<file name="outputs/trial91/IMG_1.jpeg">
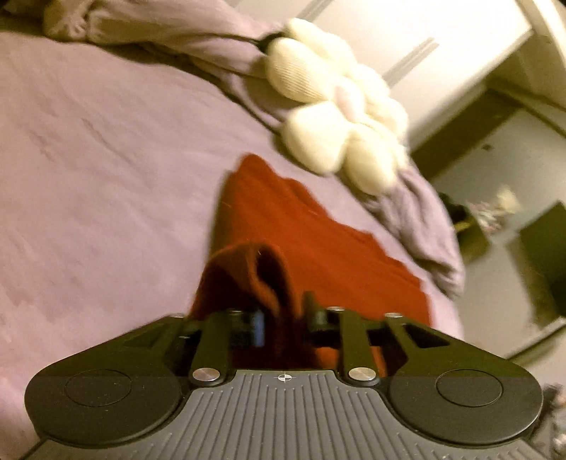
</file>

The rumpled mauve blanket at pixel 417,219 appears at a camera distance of 0.66 m.
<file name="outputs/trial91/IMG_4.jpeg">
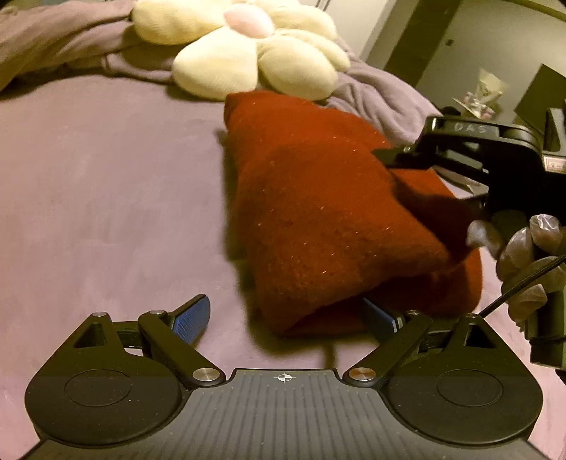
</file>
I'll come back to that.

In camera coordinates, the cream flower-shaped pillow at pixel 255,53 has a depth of 0.43 m.
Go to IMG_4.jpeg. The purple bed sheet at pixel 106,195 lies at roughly 0.20 m from the camera.
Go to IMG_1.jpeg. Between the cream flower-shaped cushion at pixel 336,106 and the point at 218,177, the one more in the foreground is the point at 218,177.
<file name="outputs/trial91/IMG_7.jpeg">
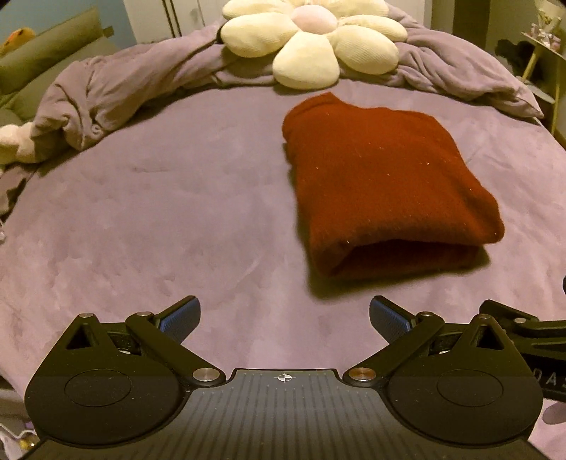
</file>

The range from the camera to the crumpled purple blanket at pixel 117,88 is 0.52 m.
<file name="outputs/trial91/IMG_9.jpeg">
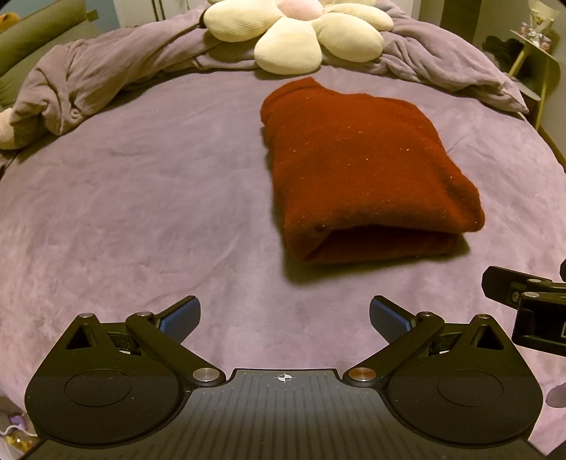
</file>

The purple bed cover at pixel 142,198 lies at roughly 0.35 m from the camera.
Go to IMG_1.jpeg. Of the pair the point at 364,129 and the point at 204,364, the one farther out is the point at 364,129.
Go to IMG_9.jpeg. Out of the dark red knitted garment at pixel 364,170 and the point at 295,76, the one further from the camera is the point at 295,76.
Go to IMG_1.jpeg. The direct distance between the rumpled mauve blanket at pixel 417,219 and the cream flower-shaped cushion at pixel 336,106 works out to 0.37 m.
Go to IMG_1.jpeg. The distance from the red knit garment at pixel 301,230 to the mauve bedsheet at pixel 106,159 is 0.27 m.
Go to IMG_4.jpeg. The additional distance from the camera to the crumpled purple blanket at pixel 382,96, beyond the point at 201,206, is 0.27 m.
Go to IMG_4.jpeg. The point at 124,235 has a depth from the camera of 0.18 m.
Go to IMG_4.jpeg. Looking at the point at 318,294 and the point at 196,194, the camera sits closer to the point at 318,294.
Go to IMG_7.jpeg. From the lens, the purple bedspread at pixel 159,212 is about 0.37 m away.
